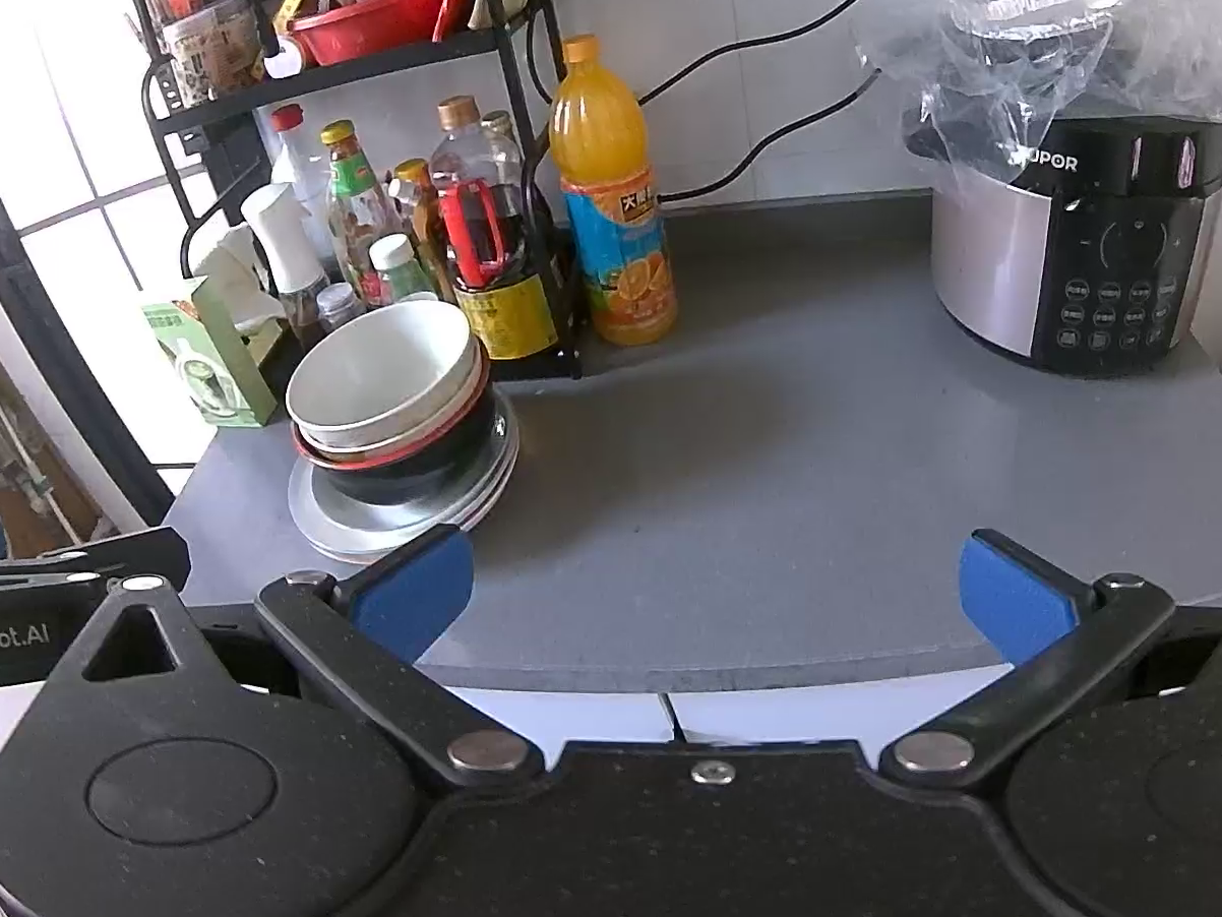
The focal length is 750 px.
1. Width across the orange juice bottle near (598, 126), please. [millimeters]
80 millimeters.
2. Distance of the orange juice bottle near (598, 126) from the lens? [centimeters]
61.4 centimeters.
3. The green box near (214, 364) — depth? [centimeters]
66.6 centimeters.
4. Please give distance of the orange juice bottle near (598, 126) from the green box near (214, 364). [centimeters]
47.5 centimeters.
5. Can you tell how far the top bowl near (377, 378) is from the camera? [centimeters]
59.3 centimeters.
